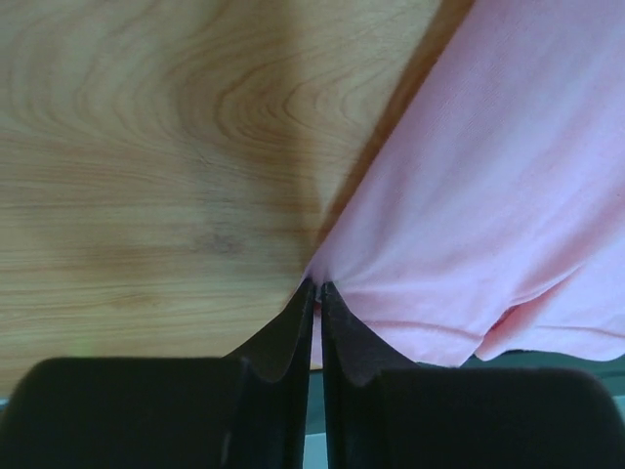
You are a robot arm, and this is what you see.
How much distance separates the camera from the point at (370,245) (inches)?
5.1
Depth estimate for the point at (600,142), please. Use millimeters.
108
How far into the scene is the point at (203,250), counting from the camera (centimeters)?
12.5
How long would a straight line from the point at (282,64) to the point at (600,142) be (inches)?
3.7
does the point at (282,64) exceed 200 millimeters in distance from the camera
No.
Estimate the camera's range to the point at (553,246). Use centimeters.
14.5
